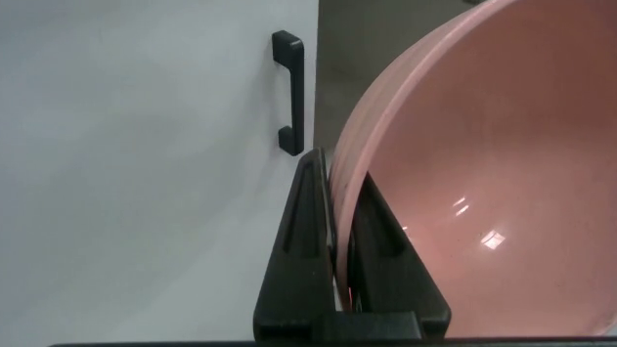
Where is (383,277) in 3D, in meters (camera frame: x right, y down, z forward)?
(0.017, 0.023, 0.070)

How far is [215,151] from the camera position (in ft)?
0.805

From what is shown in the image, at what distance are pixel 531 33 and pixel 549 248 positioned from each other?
101 millimetres

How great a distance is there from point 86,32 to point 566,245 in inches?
9.81

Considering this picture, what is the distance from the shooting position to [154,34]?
0.559 feet

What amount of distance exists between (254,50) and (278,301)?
0.640 ft

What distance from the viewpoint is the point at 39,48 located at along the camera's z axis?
0.462 feet

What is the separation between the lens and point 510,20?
10.7 cm

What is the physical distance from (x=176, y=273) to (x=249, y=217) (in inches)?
3.37

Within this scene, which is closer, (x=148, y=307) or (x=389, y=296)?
(x=389, y=296)

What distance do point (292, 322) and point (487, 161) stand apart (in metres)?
0.133

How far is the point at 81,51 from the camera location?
15.2 cm

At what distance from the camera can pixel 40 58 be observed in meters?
0.143

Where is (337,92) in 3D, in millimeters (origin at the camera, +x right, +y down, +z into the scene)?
(68, -188, 736)

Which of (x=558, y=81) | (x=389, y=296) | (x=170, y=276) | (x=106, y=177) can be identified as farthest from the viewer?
(x=170, y=276)

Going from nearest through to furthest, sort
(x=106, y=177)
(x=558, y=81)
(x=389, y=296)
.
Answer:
1. (x=389, y=296)
2. (x=558, y=81)
3. (x=106, y=177)

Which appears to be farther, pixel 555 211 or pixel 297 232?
pixel 555 211

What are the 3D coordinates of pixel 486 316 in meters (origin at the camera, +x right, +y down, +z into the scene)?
(0.081, 0.065, 0.144)

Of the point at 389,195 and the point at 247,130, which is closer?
the point at 389,195

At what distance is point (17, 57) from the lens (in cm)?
13.8

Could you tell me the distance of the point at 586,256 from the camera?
146mm

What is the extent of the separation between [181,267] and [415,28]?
0.551 metres

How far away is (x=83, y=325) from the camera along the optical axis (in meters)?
0.252
